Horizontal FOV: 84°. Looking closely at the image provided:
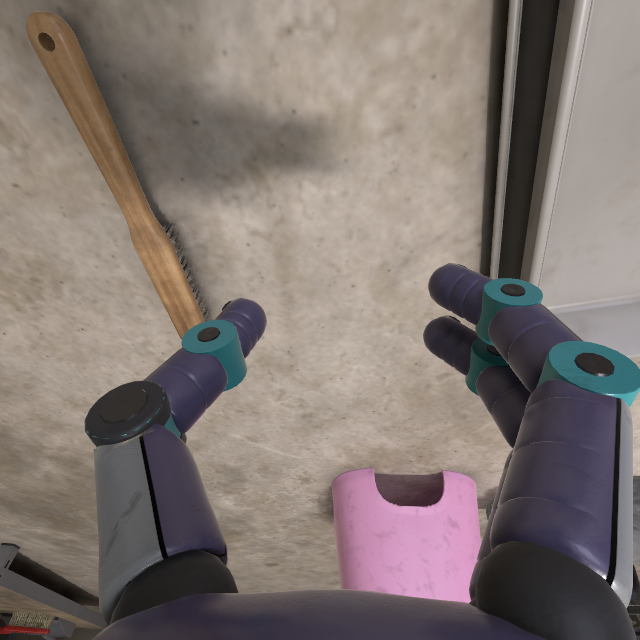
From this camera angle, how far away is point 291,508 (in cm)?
78.3

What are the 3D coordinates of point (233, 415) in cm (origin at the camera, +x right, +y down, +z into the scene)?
(-12.9, 14.3, 53.2)

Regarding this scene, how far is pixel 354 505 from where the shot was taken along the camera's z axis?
0.604 metres

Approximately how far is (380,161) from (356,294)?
13.1 cm

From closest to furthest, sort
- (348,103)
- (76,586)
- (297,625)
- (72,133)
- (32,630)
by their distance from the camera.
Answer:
(297,625) < (348,103) < (72,133) < (32,630) < (76,586)

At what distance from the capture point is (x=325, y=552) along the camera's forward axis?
3.299 ft

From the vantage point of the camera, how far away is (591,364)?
6.6cm

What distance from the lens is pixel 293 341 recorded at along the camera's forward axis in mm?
415

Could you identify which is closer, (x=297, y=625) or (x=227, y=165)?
(x=297, y=625)

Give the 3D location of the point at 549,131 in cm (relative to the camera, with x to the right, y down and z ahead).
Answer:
(14.5, -11.9, 22.6)

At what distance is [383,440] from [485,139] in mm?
441

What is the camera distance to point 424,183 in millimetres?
282

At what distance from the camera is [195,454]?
0.626 m

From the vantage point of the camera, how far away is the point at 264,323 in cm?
11.6

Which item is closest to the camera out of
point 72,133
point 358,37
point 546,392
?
point 546,392

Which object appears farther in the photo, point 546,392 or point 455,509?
point 455,509

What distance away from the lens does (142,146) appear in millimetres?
273

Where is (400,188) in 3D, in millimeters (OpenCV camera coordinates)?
(64, -105, 285)

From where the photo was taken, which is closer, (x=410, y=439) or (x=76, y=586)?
(x=410, y=439)

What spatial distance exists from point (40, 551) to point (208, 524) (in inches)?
62.39

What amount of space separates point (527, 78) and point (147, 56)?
0.248m

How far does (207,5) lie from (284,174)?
10.8 cm

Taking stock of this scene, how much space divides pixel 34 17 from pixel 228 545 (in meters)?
1.145
